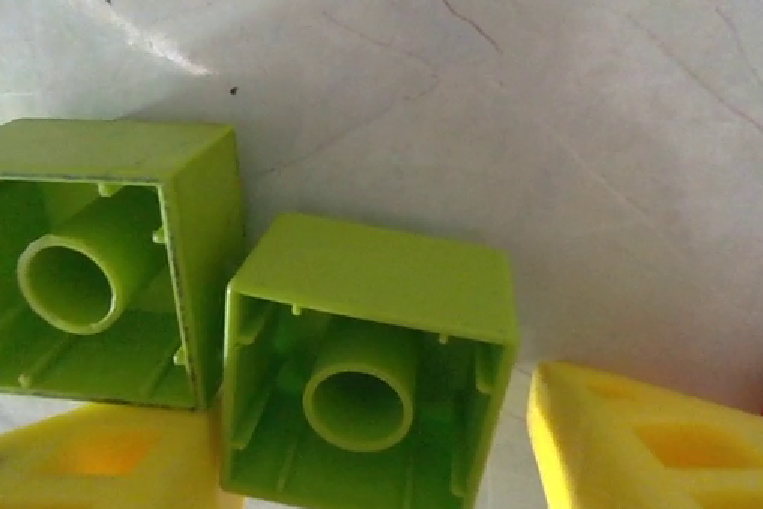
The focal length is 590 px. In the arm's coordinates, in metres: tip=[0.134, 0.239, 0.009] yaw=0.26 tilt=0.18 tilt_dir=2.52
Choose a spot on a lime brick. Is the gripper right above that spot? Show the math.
Lime brick: pixel (361, 271)
Spot straight below the gripper: (393, 389)
Error right in the image ~ -0.002 m
Error up in the image ~ 0.028 m
Image right, in the arm's axes = (cos(yaw), sin(yaw)) = (cos(0.26), sin(0.26)) = (0.966, 0.257)
Image up, in the arm's axes = (-sin(yaw), cos(yaw)) = (-0.257, 0.966)
Move = error right * image right + error up * image up = -0.002 * (0.966, 0.257) + 0.028 * (-0.257, 0.966) = (-0.009, 0.027) m
New position = tip + move = (0.134, 0.239) + (-0.009, 0.027) = (0.125, 0.266) m
Distance to move = sqrt((-0.009)**2 + 0.027**2) = 0.028 m
Lined up (within 0.02 m)? 0.028 >= 0.02, so no
